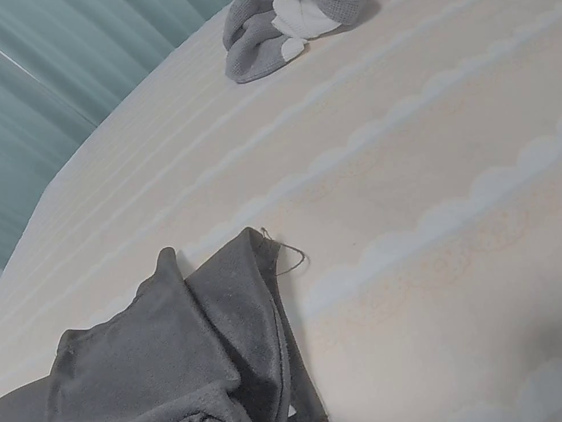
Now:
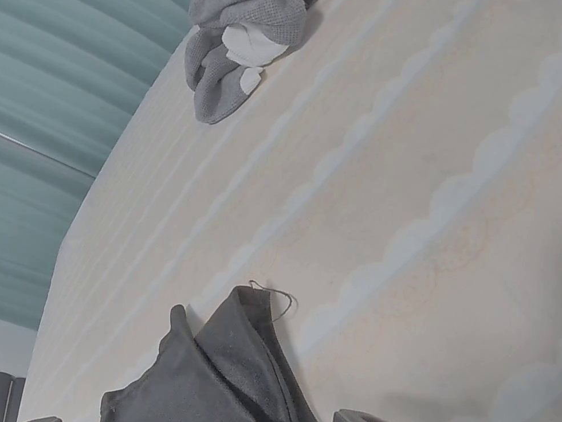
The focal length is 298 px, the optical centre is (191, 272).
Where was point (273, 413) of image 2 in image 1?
[262, 370]
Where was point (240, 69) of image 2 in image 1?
[282, 37]
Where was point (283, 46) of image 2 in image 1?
[335, 23]
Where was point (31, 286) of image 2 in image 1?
[7, 223]
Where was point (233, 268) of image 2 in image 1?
[239, 218]
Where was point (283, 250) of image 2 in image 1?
[302, 206]
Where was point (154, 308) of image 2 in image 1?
[138, 252]
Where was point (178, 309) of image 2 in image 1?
[168, 252]
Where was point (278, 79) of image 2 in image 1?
[323, 52]
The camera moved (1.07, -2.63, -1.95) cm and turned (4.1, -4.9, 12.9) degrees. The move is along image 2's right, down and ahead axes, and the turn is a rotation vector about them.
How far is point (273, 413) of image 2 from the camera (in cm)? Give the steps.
In image 1: (262, 370)
Lens distortion: too large to triangulate
Depth ~ 12.4 cm
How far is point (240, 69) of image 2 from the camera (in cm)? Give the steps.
In image 1: (282, 37)
Lens distortion: too large to triangulate
Depth ~ 30.9 cm
